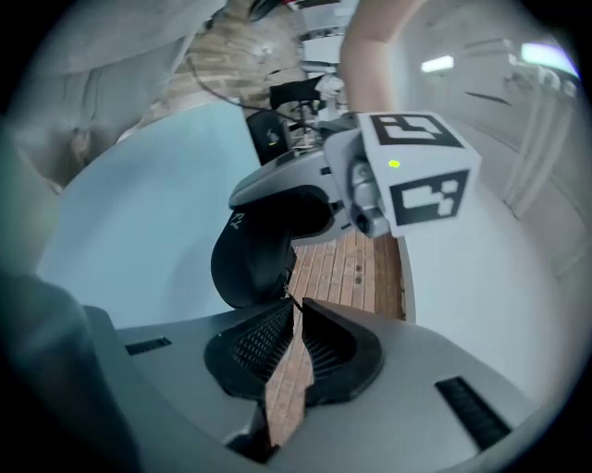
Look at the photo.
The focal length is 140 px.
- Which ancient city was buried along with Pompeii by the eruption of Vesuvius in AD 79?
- Herculaneum was buried along with Pompeii in that eruption.
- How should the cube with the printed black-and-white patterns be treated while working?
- Keep its patterns clean and uncovered
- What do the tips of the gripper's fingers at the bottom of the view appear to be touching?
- A thin dark piece by the black object
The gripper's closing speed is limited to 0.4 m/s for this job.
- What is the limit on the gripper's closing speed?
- The gripper's closing speed is limited to 0.4 m/s.
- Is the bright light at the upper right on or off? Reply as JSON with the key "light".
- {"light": "on"}
- Find the distance between the spot at 248,263 and the camera. Answer in a sentence.
- I'd estimate 11.4 centimeters.
